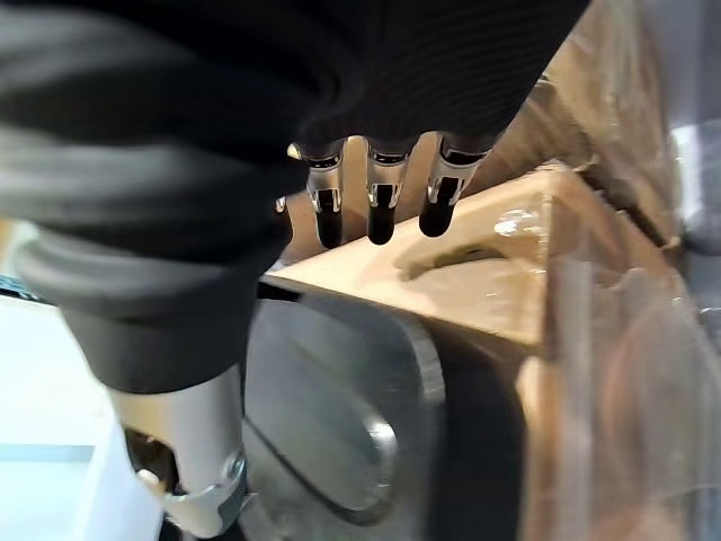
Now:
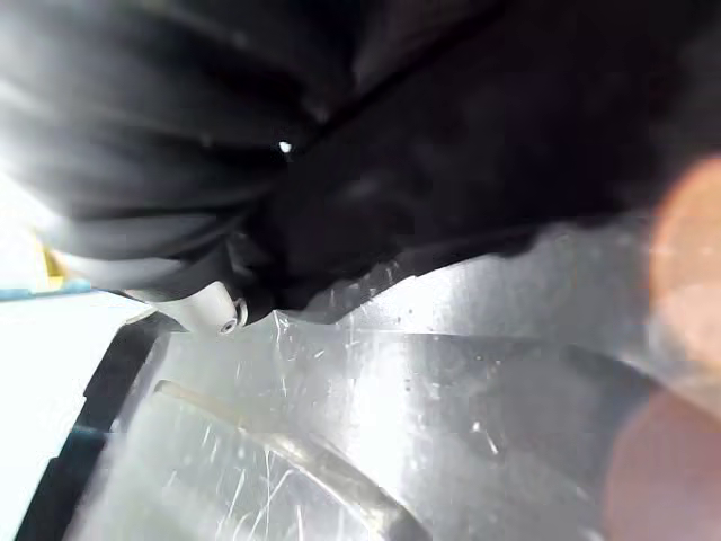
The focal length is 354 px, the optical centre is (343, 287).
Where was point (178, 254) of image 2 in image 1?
on the gripper
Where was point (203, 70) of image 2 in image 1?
on the gripper
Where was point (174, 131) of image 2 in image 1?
on the gripper
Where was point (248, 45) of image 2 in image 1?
on the gripper
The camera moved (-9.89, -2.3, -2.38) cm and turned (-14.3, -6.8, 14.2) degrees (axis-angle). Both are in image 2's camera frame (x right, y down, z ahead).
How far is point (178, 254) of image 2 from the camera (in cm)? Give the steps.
Same point in image 1: it moves with the camera, so can't triangulate
Estimated depth ≈ 10.1 cm
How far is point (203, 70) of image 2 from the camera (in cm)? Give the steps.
Same point in image 1: it moves with the camera, so can't triangulate
Estimated depth ≈ 7.2 cm
